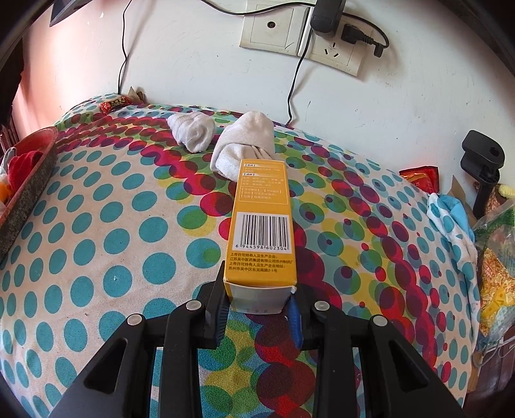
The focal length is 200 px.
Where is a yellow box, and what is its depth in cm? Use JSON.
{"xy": [260, 277], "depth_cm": 7.6}
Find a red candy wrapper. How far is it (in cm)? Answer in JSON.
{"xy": [424, 177], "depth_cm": 23.2}
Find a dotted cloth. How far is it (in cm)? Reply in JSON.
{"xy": [126, 231], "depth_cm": 13.3}
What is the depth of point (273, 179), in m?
0.110
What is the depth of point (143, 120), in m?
0.253
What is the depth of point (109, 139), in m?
0.211
